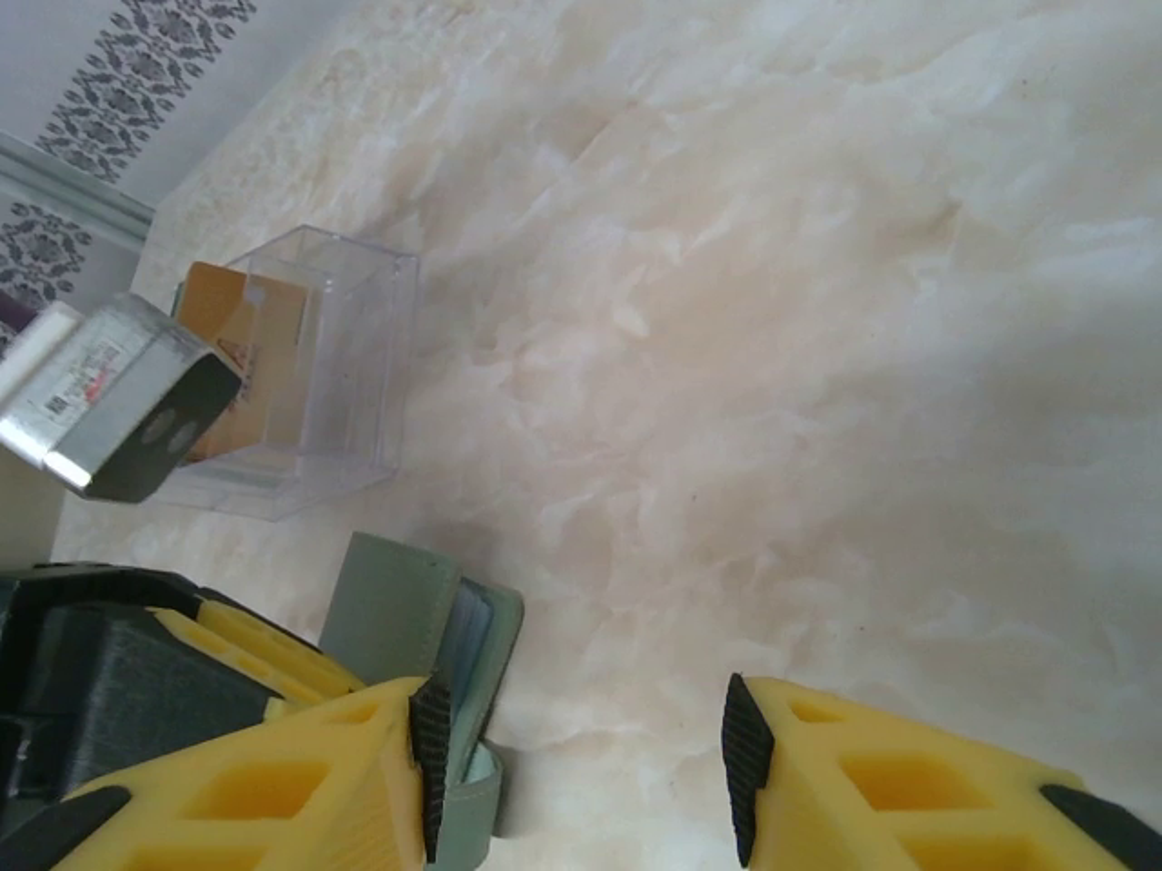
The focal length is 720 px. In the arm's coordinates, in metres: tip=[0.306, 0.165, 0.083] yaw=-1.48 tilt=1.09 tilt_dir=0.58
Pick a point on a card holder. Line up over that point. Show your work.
Card holder: at (391, 606)
Spot straight below the gripper: (829, 736)
Gap right in the picture ≈ -0.121 m
Gap up in the picture ≈ 0.040 m
Picture right, in the arm's axes = (cos(yaw), sin(yaw)) = (cos(-1.48), sin(-1.48)) = (0.091, -0.996)
Picture up, in the arm's axes = (-sin(yaw), cos(yaw)) = (0.996, 0.091)
Move = gap right × picture right + gap up × picture up = -0.121 × (0.091, -0.996) + 0.040 × (0.996, 0.091) = (0.029, 0.124) m
New position = tip + move = (0.306, 0.165) + (0.029, 0.124) = (0.335, 0.289) m
Length of the move = √(0.029² + 0.124²) = 0.127 m
Lined up before the move (within 0.02 m)? 0.127 ≥ 0.02, so no
